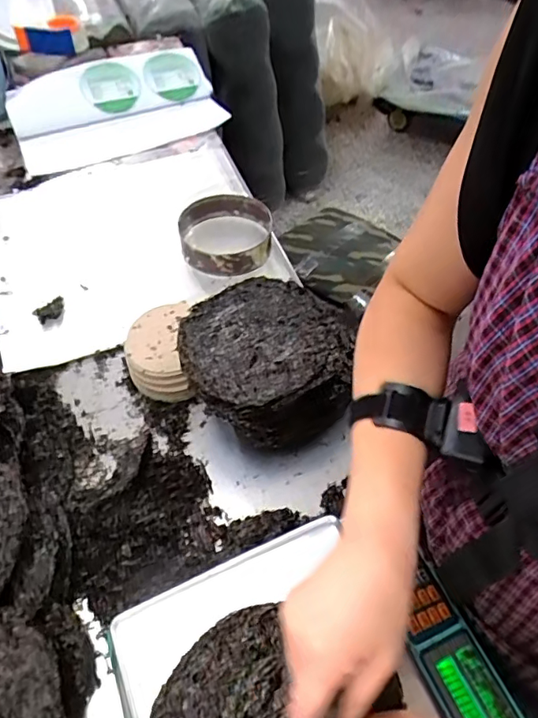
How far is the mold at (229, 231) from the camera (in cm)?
96.6
